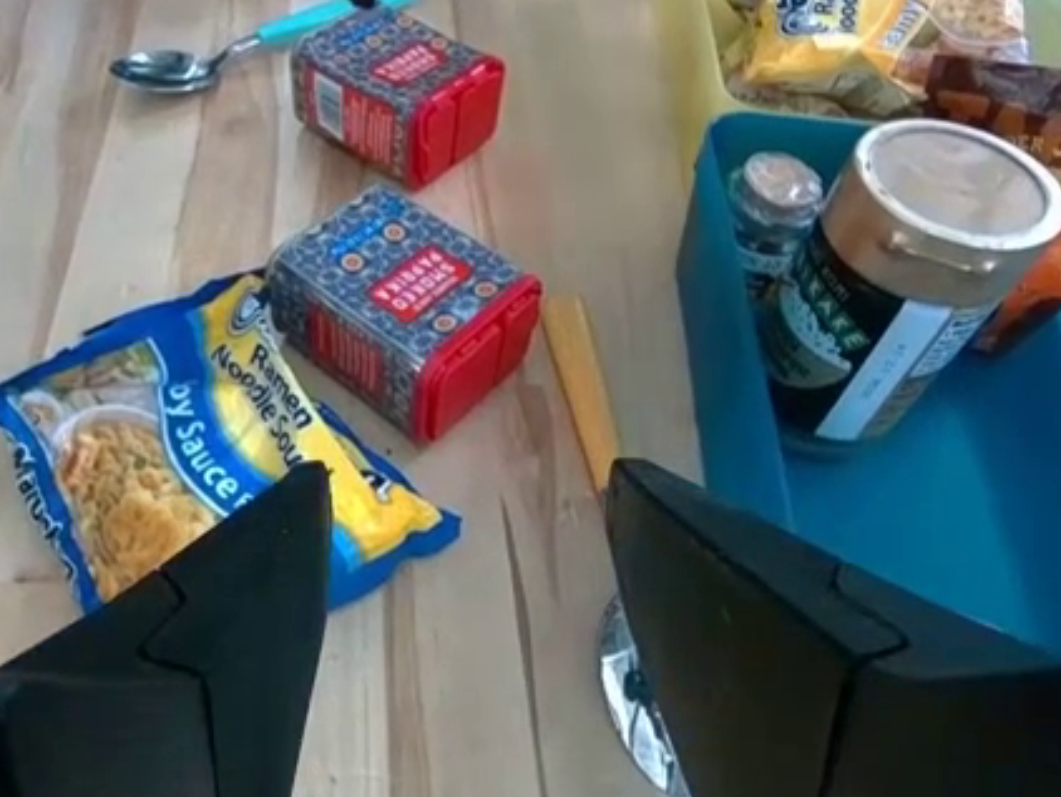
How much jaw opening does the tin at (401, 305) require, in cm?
~9.1 centimetres.
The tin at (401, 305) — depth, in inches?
~11.4 inches.
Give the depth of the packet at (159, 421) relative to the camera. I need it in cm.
~27.3 centimetres.
